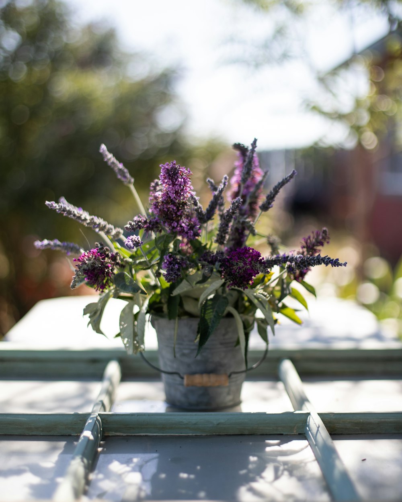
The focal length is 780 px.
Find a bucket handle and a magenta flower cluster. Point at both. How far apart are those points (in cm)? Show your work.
Bucket handle: pixel (206, 377), depth ≈ 107.4 cm
Magenta flower cluster: pixel (171, 205), depth ≈ 98.2 cm
Gap in the image plane ≈ 23.7 cm
Depth gap = 107.4 − 98.2 = 9.2 cm
Total distance = √(gap in the image plane² + depth gap²) = √(23.7² + 9.2²) = 25.4 cm
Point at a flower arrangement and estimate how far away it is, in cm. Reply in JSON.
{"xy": [193, 255], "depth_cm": 103.3}
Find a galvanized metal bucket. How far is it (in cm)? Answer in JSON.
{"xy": [201, 369], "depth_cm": 108.2}
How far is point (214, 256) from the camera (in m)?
1.002
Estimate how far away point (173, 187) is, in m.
0.974
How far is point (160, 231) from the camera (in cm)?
101.6
